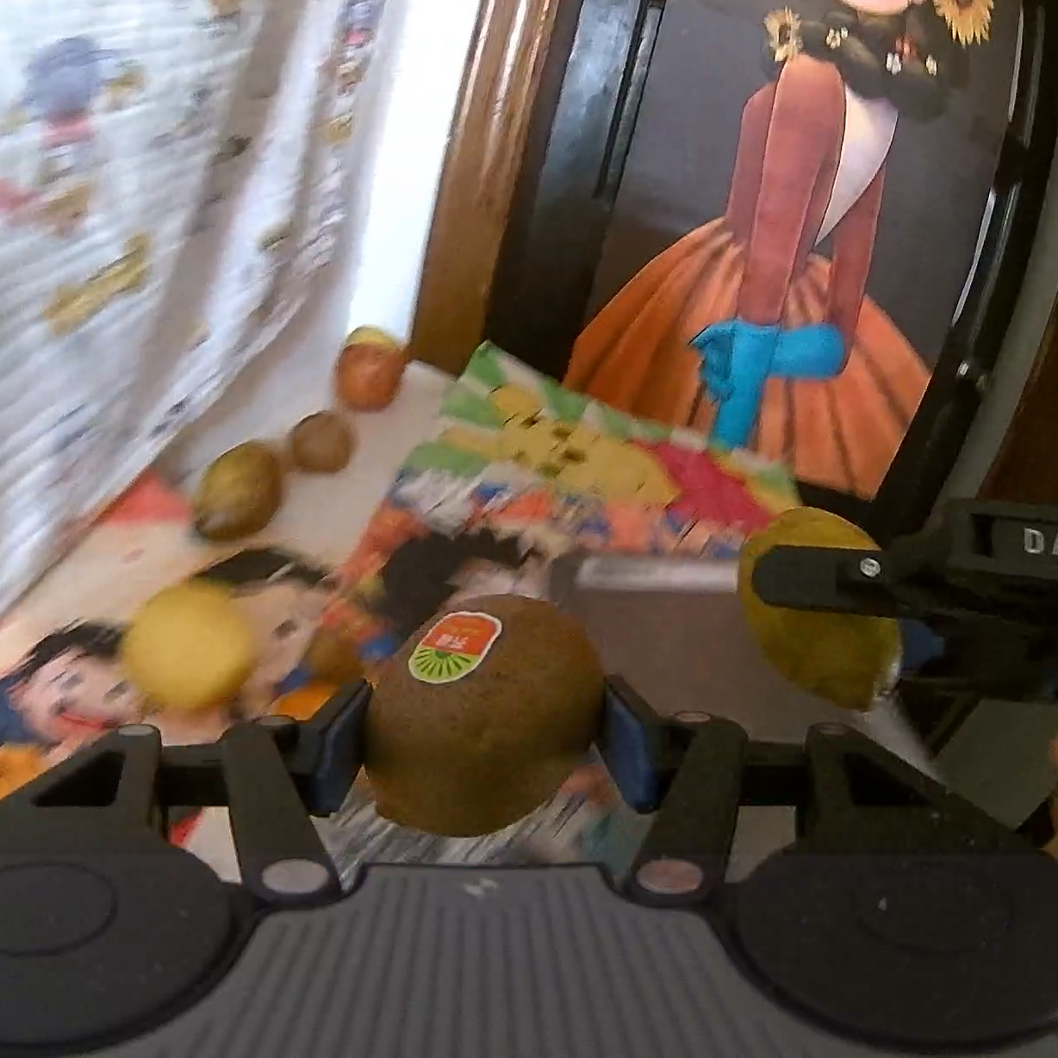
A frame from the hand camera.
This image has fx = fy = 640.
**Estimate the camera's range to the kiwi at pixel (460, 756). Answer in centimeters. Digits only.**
11.3

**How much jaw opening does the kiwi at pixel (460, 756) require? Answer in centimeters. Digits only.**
4.7

